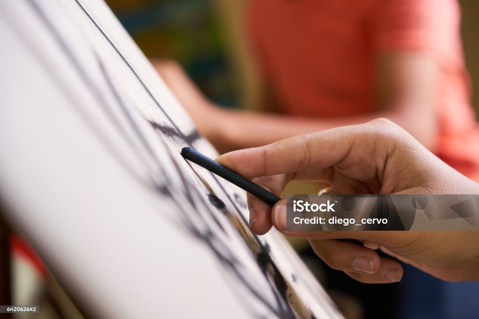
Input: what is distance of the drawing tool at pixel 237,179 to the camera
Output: ~287 mm
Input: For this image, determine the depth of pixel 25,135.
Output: ~236 mm
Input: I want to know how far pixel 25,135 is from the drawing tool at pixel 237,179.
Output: ~105 mm
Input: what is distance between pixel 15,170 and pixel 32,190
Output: ~11 mm
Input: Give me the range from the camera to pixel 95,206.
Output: ~242 mm
